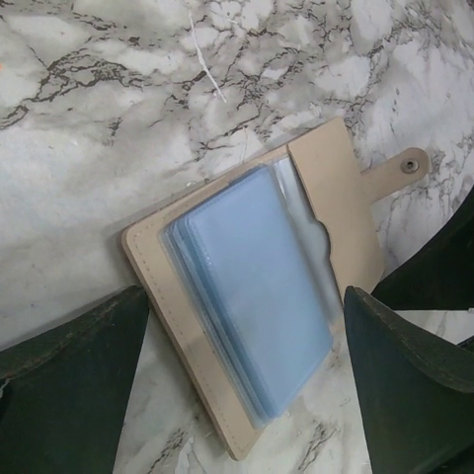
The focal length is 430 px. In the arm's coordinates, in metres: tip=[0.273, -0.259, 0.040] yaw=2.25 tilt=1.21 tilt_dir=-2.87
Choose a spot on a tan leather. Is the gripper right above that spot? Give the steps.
Tan leather: at (341, 193)
Spot straight below the gripper: (210, 297)
Offset right in the image ≈ 0.097 m
Offset up in the image ≈ 0.061 m
Image right, in the arm's axes = (cos(yaw), sin(yaw)) = (cos(2.25), sin(2.25)) = (-0.628, 0.778)
Image up, in the arm's axes = (-sin(yaw), cos(yaw)) = (-0.778, -0.628)
Move = offset right * image right + offset up * image up = 0.097 * (-0.628, 0.778) + 0.061 * (-0.778, -0.628) = (-0.108, 0.037) m
Target = tip + move = (0.273, -0.259) + (-0.108, 0.037) = (0.165, -0.222) m
Distance to move = sqrt((-0.108)^2 + 0.037^2) = 0.114 m
Lined up (within 0.02 m)? 0.114 >= 0.02, so no
